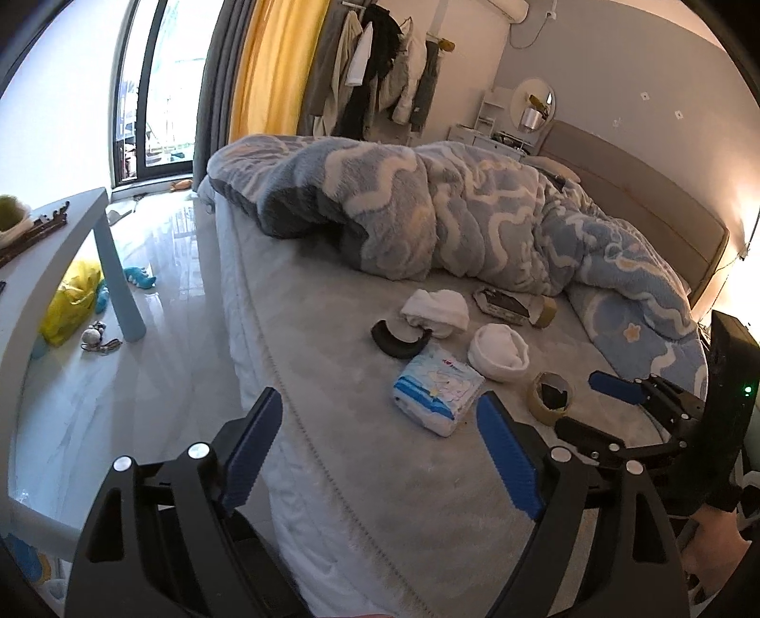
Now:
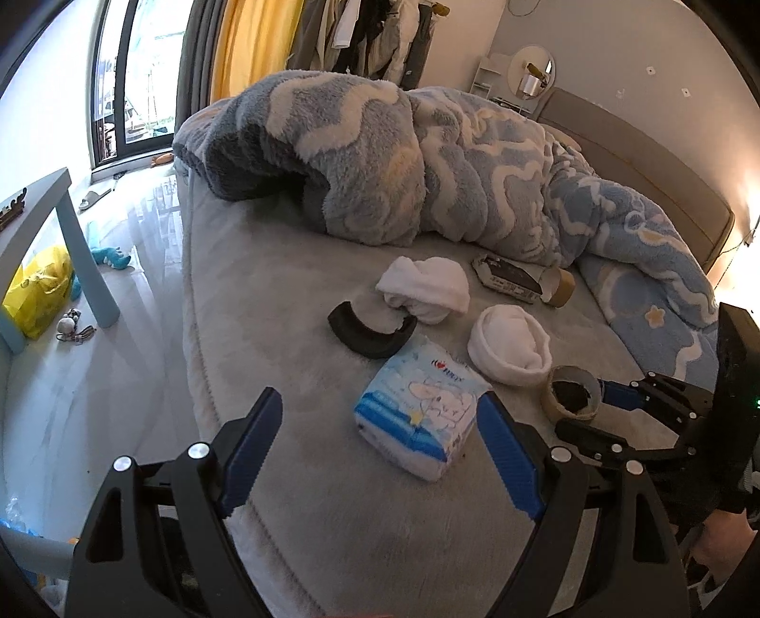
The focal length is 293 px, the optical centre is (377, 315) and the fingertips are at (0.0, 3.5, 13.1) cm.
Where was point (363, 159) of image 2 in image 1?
[393, 217]
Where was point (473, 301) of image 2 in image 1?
[472, 323]
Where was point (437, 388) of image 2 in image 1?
[446, 376]
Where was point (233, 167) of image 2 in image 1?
[289, 214]
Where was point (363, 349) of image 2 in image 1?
[394, 352]
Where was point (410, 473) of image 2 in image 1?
[430, 430]
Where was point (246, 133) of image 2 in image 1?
[305, 191]
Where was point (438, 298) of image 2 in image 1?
[445, 318]
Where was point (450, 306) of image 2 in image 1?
[454, 324]
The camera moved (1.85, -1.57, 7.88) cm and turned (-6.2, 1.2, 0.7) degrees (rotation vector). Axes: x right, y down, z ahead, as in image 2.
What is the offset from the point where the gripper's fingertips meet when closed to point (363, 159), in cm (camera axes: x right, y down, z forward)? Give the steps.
Same point in image 1: (393, 217)
Lens distortion: too large to triangulate
Depth by eye ~ 18.4 cm
Right of the camera ~ -1.0 cm
Down from the camera ~ -10.9 cm
From the fingertips = (right, down, depth) - fingertips = (-1.0, -10.9, 18.4) - (0.0, 3.5, 13.1) = (-1.0, -14.4, 5.3) cm
Between the fingers? no
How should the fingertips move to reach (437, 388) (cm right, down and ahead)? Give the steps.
Same point in image 1: (446, 376)
Lens distortion: small
Without the rotation = (446, 376) rotated by (6.2, -1.2, -0.7) degrees = (439, 343)
Parallax in y = 343 - 388 = -45 px
Pixels from centre = 343 - 315 = 28 px
Depth = (focal length * move down - pixels from centre * move ahead) / parallax = (293 * (-1.57) - 28 * 7.88) / (-45) = (-460.01 - 220.64) / (-45) = -680.65 / (-45) = 15.1 cm
Right of the camera ~ 3.2 cm
Down from the camera ~ 3.9 cm
From the fingertips = (right, down, depth) - fingertips = (3.2, 3.9, 15.1) - (0.0, 3.5, 13.1) = (3.2, 0.4, 2.0) cm
Between the fingers? no
